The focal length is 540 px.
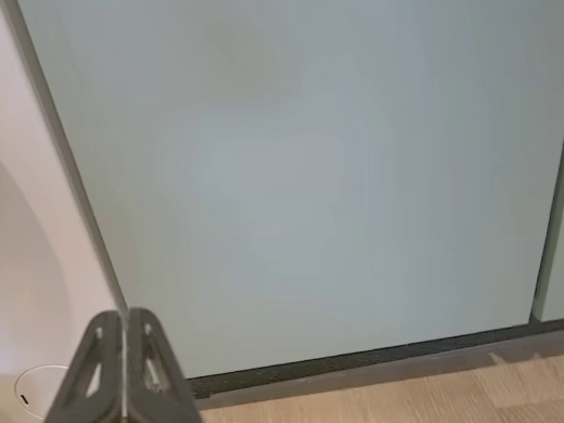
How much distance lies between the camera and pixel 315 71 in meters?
0.444

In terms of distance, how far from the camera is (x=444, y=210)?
543mm

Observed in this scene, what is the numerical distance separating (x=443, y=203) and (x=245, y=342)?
23.4 centimetres

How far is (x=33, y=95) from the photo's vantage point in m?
0.396

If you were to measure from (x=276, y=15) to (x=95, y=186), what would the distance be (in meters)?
0.196

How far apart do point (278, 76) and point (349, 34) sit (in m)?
0.058

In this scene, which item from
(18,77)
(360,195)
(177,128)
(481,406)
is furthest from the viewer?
(481,406)

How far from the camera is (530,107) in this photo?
50.8cm

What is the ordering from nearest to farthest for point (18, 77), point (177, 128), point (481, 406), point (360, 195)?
point (18, 77), point (177, 128), point (360, 195), point (481, 406)

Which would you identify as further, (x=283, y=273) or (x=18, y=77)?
(x=283, y=273)

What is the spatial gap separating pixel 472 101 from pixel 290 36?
16.4cm

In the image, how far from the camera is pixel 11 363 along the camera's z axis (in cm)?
53.8

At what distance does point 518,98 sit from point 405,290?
200 millimetres

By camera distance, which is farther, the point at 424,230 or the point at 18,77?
the point at 424,230

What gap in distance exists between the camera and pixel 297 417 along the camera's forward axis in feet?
2.114

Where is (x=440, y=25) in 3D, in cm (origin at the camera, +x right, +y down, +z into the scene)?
(11.3, -13.7, 45.2)

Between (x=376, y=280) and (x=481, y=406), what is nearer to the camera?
(x=376, y=280)

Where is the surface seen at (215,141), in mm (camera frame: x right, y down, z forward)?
(-56, -58, 454)

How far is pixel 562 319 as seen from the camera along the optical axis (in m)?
0.656

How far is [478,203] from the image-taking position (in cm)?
54.8

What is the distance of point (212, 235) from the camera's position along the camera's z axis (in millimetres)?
500

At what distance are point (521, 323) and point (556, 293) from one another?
4.8 centimetres

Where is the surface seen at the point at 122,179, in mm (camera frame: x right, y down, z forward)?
(-137, -29, 451)
